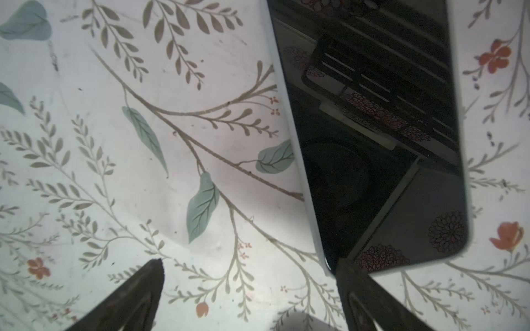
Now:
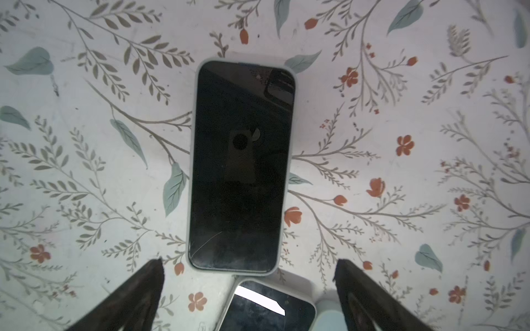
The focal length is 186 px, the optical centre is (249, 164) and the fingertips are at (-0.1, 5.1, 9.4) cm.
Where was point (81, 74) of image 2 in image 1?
[85, 40]
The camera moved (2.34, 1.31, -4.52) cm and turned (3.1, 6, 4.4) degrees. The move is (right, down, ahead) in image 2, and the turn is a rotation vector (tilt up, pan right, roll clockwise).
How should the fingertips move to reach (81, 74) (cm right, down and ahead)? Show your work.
Same point in image 1: (85, 40)
Lens distortion: small
With the camera's turn undone = (85, 40) rotated by (-3.1, -6, -4.4) degrees = (44, 56)
Disparity in x = 44 - 81 = -37 px
Pixels from centre = 44 - 249 = -205 px
Depth = (focal length * move right - pixels from centre * move ahead) / disparity = (186 * 2.34 - (-205) * (-4.52)) / (-37) = (435.24 - 926.6) / (-37) = -491.36 / (-37) = 13.3 cm
Right of the camera ~ -12.0 cm
Down from the camera ~ -6.1 cm
Offset = (right, down, depth) - fingertips = (-12.0, -6.1, 13.3) - (-0.1, 5.1, 9.4) = (-11.9, -11.2, 3.9) cm
Is that point where the fingertips would close? no
